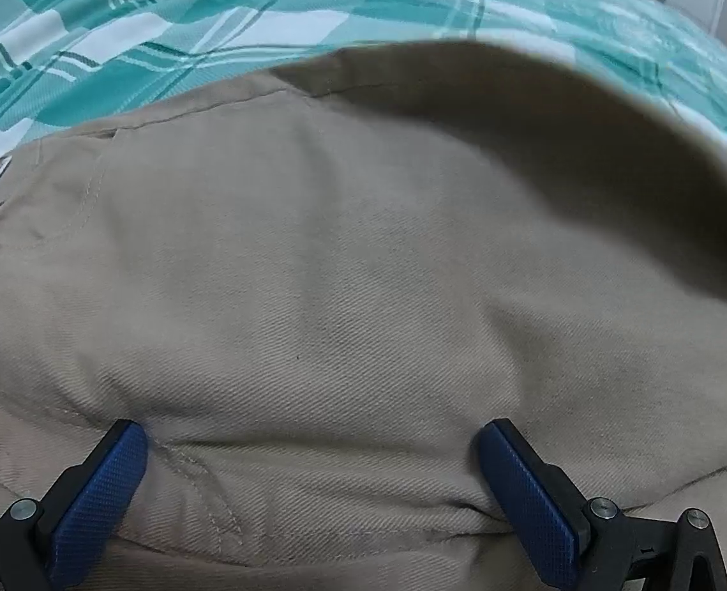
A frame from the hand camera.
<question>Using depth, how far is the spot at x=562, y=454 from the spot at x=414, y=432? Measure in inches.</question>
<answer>1.6 in</answer>
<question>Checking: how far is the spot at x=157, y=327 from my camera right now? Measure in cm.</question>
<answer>9.7 cm</answer>
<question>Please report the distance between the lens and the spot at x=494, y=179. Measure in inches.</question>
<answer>5.9 in</answer>
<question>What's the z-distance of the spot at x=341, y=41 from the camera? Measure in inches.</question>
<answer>8.8 in</answer>
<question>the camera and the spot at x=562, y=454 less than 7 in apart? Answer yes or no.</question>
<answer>Yes</answer>
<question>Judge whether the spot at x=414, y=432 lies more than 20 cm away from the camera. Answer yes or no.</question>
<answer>No</answer>
